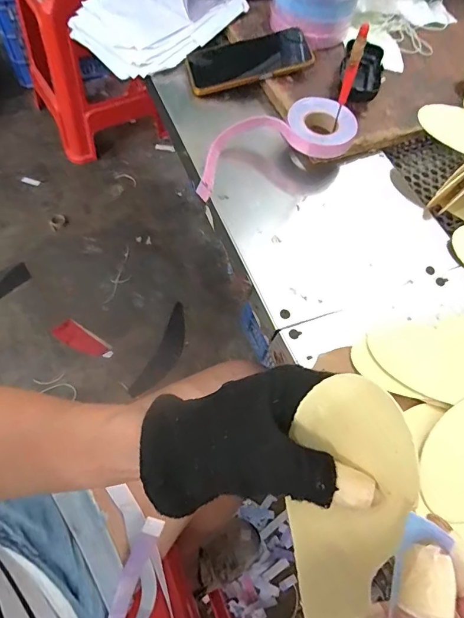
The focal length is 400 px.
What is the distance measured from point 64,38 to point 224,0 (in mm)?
767

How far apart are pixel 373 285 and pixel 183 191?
109.5 centimetres

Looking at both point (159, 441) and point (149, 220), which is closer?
point (159, 441)

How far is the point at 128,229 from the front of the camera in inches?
50.76

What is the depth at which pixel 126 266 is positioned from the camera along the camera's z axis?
4.043 feet

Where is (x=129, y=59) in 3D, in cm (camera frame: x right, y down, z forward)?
(-13.7, -33.4, 53.4)

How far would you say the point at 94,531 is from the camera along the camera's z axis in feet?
1.250

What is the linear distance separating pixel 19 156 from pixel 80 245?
42.2 cm

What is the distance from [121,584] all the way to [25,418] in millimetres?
242

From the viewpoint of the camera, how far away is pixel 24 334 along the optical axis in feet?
3.651

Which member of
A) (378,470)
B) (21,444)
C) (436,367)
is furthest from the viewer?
(436,367)

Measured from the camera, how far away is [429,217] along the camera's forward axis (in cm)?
48.3

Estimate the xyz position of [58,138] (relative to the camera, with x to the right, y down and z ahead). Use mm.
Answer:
(-600, -588, 1375)

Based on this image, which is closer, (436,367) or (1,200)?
(436,367)

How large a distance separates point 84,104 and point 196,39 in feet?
2.827

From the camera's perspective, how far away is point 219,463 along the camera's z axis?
19.2cm

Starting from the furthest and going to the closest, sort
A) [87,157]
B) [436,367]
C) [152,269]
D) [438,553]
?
[87,157] → [152,269] → [436,367] → [438,553]

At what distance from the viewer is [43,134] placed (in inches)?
54.71

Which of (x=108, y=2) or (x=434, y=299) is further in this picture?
(x=108, y=2)

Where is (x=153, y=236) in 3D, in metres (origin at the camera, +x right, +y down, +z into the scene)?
(-0.254, -0.233, 1.285)

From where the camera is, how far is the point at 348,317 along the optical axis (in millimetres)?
392

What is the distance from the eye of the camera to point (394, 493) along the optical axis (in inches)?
6.87

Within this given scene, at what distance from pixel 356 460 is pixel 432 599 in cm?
5.5
